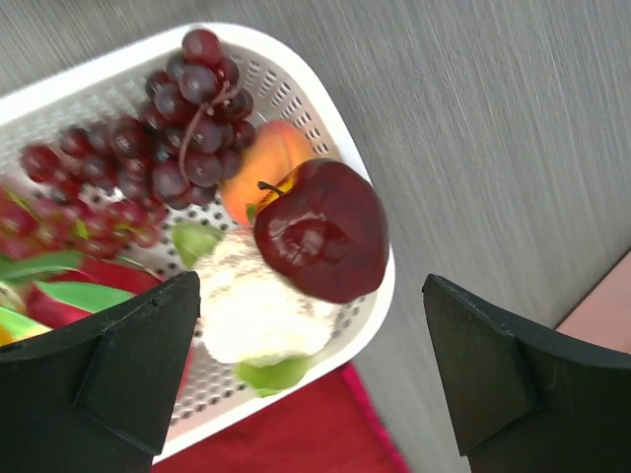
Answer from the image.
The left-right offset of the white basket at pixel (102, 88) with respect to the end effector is 4.9 inches to the left.
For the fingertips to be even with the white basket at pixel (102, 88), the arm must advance 5.0 inches.
